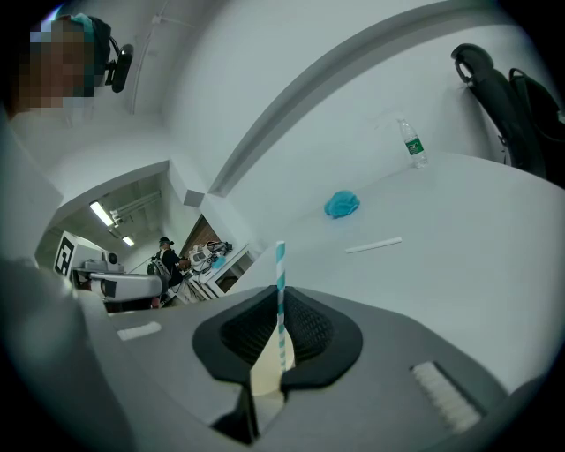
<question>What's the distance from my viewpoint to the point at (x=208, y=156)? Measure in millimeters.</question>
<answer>roughly 1156 millimeters</answer>
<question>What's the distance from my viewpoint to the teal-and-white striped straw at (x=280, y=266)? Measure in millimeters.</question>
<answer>roughly 101 millimeters</answer>
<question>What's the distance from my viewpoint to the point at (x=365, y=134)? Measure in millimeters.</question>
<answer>roughly 628 millimeters</answer>
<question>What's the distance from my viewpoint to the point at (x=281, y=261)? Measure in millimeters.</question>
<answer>roughly 101 millimeters</answer>
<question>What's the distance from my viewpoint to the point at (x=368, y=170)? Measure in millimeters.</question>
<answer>roughly 715 millimeters</answer>
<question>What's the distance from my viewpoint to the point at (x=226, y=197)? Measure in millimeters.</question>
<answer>roughly 1526 millimeters</answer>
